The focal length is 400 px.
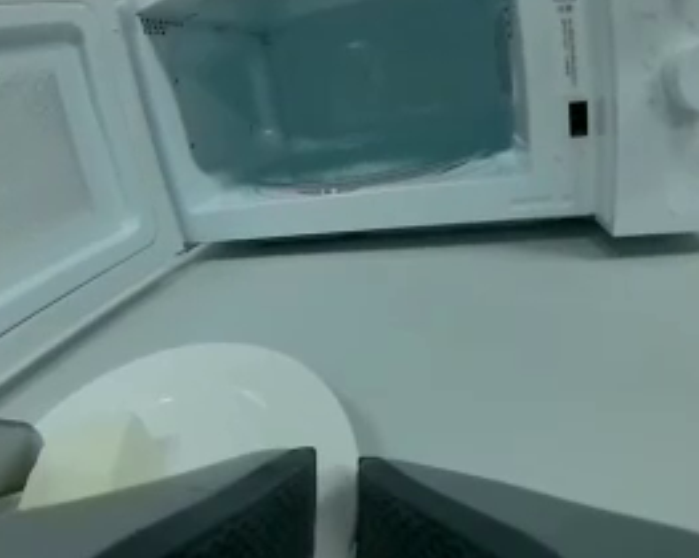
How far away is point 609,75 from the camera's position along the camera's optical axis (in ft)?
0.63

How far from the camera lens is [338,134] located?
0.54 metres

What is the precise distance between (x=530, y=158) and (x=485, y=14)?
0.29 meters

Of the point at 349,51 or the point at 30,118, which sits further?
the point at 349,51

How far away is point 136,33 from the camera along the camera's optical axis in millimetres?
270

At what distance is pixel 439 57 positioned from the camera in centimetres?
45.5

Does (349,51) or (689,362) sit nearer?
(689,362)

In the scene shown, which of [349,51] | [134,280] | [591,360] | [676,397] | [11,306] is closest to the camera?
[676,397]

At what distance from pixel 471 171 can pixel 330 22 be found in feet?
1.06

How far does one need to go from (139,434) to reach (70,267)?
167 mm

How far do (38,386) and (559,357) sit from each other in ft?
0.99

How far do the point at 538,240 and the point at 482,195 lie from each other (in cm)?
5.2

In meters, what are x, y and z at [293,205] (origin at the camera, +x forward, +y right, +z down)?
(0.313, -0.044, -0.058)

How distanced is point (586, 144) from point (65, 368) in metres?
0.37

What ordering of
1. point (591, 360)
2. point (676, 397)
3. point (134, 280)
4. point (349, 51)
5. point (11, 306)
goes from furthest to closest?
point (349, 51), point (134, 280), point (11, 306), point (591, 360), point (676, 397)

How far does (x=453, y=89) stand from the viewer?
469 mm

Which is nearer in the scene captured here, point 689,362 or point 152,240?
point 689,362

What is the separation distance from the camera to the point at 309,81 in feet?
1.66

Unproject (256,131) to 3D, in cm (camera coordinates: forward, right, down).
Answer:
(49.6, -12.2, -19.3)

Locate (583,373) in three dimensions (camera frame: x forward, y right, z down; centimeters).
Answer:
(16.0, 10.2, 4.2)

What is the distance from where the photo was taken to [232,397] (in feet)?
0.50

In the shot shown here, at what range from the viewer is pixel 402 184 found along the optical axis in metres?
0.29

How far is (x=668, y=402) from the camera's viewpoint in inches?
5.23
